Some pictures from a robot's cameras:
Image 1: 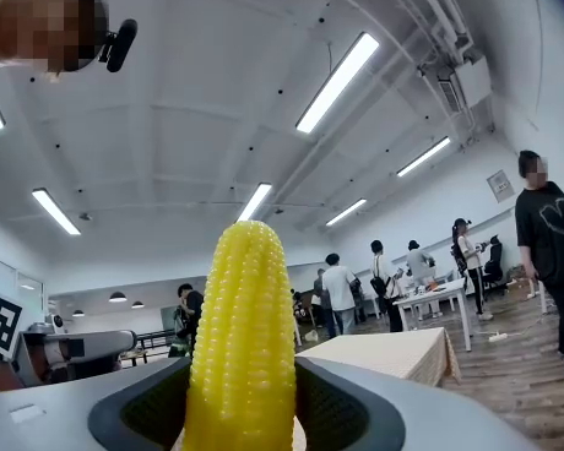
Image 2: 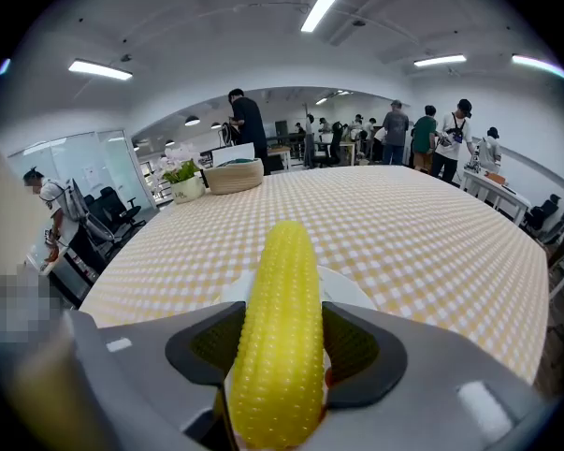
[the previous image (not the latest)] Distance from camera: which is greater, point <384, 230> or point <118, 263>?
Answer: From the camera's viewpoint, the farther of point <384, 230> and point <118, 263> is point <384, 230>.
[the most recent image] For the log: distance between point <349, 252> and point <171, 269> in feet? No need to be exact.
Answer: The distance from point <349, 252> to point <171, 269> is 1 ft.
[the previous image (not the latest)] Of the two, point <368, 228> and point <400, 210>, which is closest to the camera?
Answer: Out of point <368, 228> and point <400, 210>, closest to the camera is point <400, 210>.
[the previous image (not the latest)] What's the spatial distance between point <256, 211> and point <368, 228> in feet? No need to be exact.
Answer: distance from point <256, 211> to point <368, 228> is roughly 11 ft
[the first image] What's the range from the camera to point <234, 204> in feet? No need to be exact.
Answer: Point <234, 204> appears at a camera distance of 10 ft.
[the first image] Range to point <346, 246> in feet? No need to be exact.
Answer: Point <346, 246> lies at roughly 20 ft from the camera.
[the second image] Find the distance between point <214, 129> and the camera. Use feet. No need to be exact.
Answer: The depth of point <214, 129> is 17 ft.
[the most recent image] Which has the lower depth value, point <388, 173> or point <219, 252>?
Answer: Of point <388, 173> and point <219, 252>, nearest the camera position is point <219, 252>.
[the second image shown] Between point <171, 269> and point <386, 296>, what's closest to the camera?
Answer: Looking at point <171, 269> and point <386, 296>, what sits nearer the lens is point <386, 296>.
